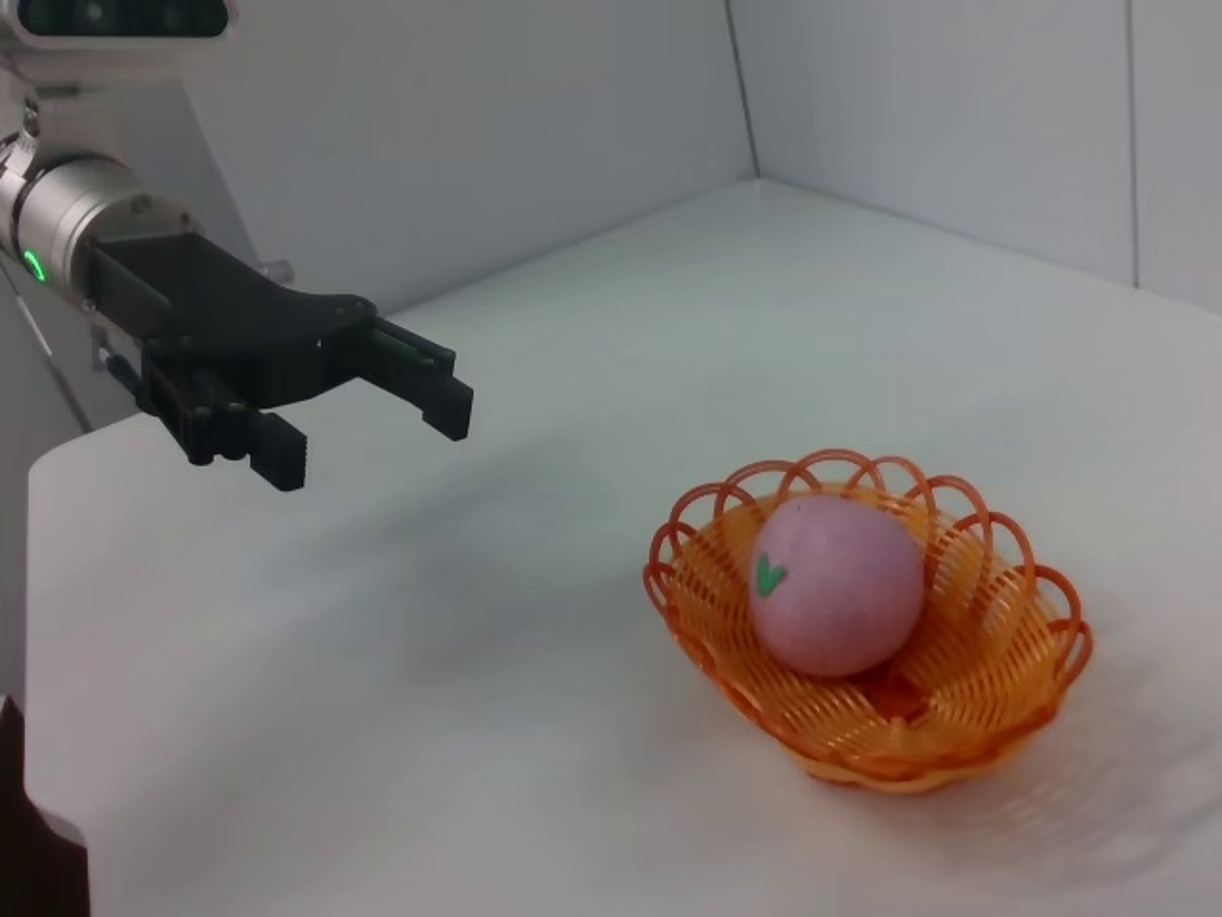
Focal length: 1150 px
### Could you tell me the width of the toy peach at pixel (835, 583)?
~6.0 centimetres

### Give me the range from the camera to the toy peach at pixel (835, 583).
~39.8 centimetres

